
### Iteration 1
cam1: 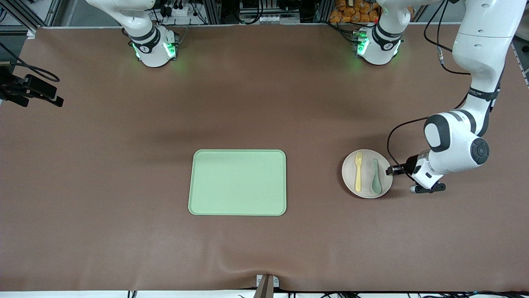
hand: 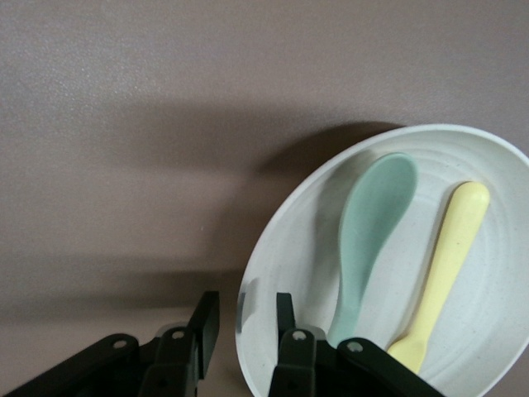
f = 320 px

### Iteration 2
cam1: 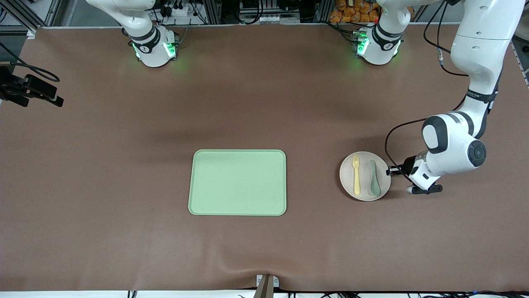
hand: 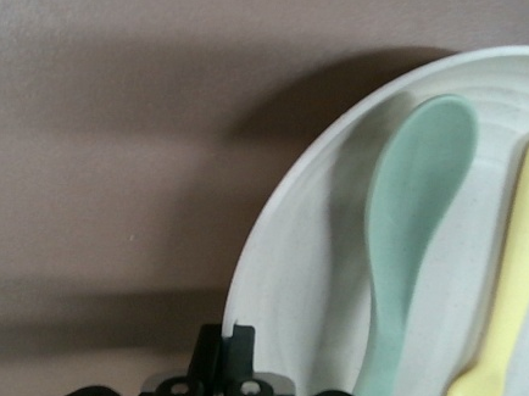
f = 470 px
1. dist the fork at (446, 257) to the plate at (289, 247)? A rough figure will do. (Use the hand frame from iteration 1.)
Around 0.10 m.
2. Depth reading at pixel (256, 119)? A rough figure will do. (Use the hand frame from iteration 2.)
Around 0.16 m.
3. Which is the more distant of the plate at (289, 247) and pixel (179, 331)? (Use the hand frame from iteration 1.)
The plate at (289, 247).
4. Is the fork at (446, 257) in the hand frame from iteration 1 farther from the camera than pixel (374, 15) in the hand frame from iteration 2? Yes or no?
Yes.
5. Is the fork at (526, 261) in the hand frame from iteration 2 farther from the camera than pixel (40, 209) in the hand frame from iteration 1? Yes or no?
Yes.
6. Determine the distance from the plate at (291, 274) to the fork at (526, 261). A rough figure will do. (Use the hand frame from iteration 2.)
Around 0.09 m.
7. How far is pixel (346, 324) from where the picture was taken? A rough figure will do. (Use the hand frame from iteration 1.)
Around 0.18 m.
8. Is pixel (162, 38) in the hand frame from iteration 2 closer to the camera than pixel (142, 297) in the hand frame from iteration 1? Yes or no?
Yes.
